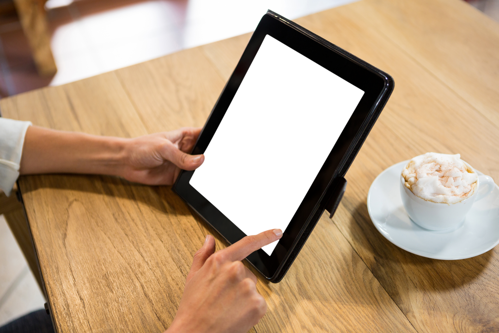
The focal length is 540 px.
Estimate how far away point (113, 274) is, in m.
0.596
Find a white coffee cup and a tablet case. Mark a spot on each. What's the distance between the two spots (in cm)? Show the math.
White coffee cup: at (442, 209), depth ≈ 56.4 cm
Tablet case: at (336, 180), depth ≈ 55.1 cm
Gap in the image plane ≈ 11.8 cm
Depth gap = 56.4 - 55.1 = 1.3 cm
Total distance = √(gap in the image plane² + depth gap²) = √(11.8² + 1.3²) = 11.9 cm
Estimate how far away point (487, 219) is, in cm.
60.5
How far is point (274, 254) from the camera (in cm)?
58.1
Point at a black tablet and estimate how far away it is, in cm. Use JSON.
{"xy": [282, 138], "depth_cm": 58.1}
